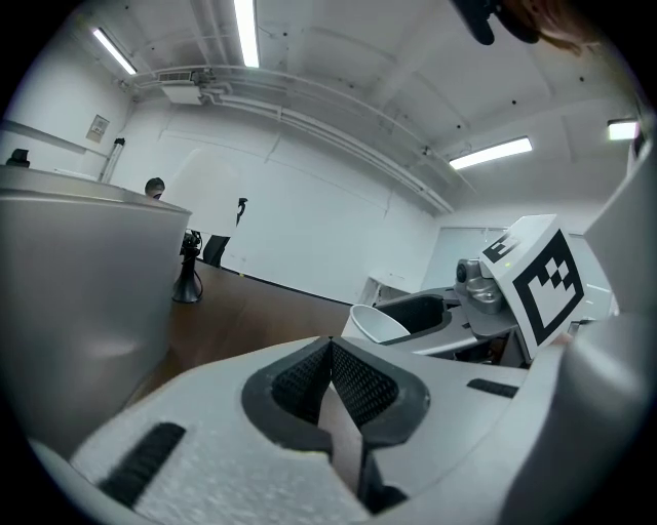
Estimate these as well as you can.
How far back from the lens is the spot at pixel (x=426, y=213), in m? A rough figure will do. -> 3.2
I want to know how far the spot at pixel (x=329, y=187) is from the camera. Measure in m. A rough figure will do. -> 2.6
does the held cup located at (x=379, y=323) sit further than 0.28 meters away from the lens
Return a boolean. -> False
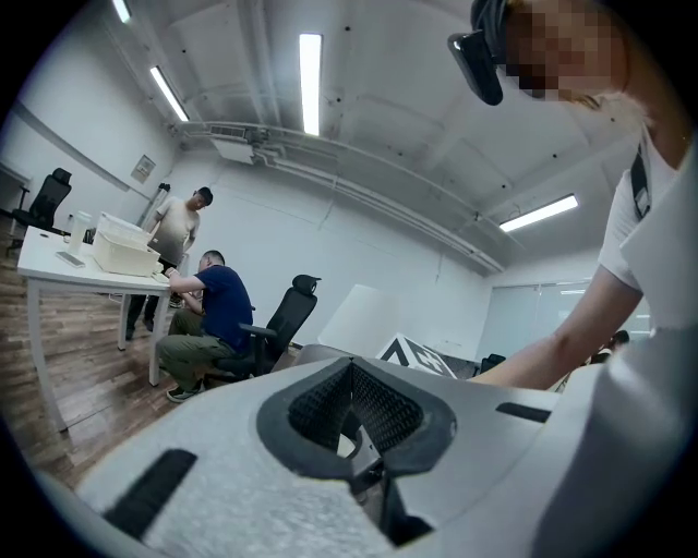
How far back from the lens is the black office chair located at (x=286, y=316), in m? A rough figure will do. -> 1.3
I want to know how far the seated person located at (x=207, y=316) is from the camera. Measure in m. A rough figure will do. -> 0.8
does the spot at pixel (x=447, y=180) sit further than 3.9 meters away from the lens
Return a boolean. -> False
